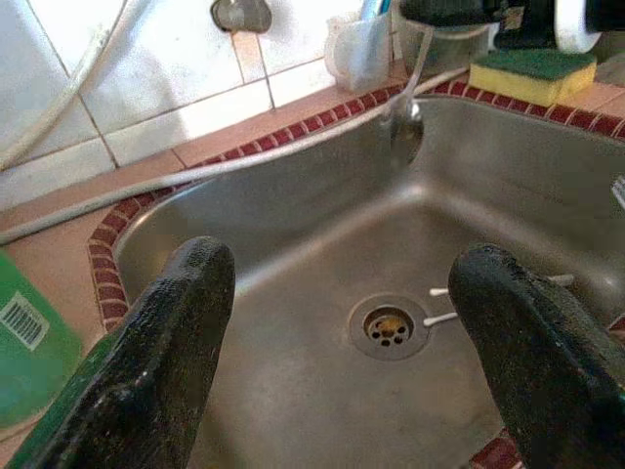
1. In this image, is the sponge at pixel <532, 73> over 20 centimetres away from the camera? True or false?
True
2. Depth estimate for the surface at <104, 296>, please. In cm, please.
26.4 centimetres
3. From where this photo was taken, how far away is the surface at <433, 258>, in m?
0.469 metres
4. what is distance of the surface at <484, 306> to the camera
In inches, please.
3.5 inches
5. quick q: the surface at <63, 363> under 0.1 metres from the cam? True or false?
False
